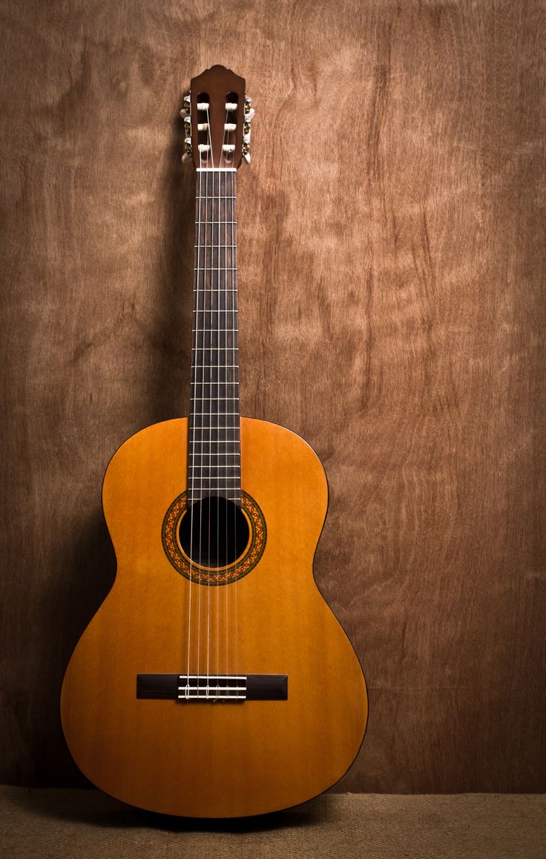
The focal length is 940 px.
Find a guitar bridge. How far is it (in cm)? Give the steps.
Location: (214, 687)
Endpoints: (136, 687), (288, 688)
Span in the image = sqrt((288 - 136)^2 + (688 - 687)^2) = 152 px
Physical span ≈ 18.4 cm
Distance from the camera = focal length * physical span / span in the image = 940 * 18.4 / 152 = 113.8 cm
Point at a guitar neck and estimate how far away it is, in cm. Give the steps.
Location: (216, 341)
Endpoints: (213, 493), (216, 171)
Span in the image = sqrt((216 - 213)^2 + (493 - 171)^2) = 322 px
Physical span ≈ 41.6 cm
Distance from the camera = focal length * physical span / span in the image = 940 * 41.6 / 322 = 121.4 cm
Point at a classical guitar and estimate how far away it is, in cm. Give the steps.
Location: (216, 570)
Endpoints: (216, 65), (216, 813)
Span in the image = 813 - 65 = 748 px
Physical span ≈ 92.3 cm
Distance from the camera = focal length * physical span / span in the image = 940 * 92.3 / 748 = 116.0 cm
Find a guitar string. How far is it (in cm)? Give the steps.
Location: (208, 404)
Endpoints: (208, 99), (208, 683)
Span in the image = 683 - 99 = 584 px
Physical span ≈ 79.8 cm
Distance from the camera = focal length * physical span / span in the image = 940 * 79.8 / 584 = 128.4 cm
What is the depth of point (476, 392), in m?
1.35
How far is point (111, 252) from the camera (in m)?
1.37
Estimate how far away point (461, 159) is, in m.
1.37
